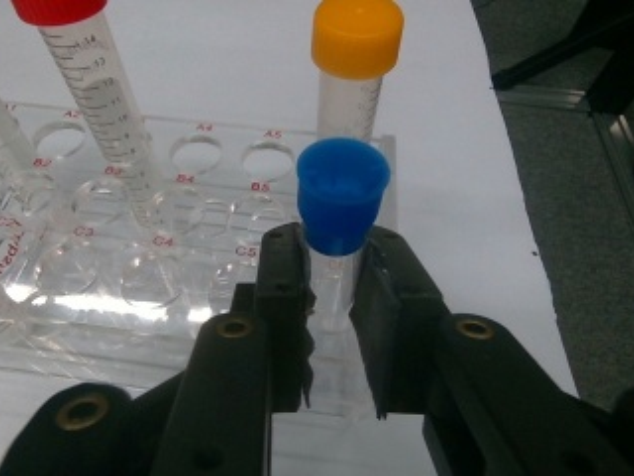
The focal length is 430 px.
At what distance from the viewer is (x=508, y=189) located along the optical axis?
236 millimetres

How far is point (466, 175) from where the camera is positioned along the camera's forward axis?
0.240 metres

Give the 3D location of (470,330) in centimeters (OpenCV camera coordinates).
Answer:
(2.5, 1.5, 7.3)

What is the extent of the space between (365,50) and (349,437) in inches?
5.24

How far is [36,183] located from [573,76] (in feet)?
4.946

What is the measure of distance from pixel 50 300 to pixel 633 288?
3.644 ft

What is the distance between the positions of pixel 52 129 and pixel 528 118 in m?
1.309

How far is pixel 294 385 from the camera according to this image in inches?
3.09

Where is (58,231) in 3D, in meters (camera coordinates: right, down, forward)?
(-0.076, -0.002, 0.121)

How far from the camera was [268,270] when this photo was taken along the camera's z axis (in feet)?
0.271

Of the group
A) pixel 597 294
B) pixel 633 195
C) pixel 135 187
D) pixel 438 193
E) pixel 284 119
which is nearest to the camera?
pixel 135 187

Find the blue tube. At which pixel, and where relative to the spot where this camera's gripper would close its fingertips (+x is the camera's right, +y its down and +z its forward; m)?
[341, 213], offset (0.003, -0.012, -0.045)

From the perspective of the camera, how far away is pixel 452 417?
7.1 cm

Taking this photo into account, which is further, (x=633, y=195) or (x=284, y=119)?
(x=633, y=195)

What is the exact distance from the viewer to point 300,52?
29.2 centimetres

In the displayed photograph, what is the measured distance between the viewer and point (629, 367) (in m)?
0.844

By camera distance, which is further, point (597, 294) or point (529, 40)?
point (529, 40)

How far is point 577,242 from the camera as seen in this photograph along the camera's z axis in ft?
3.283
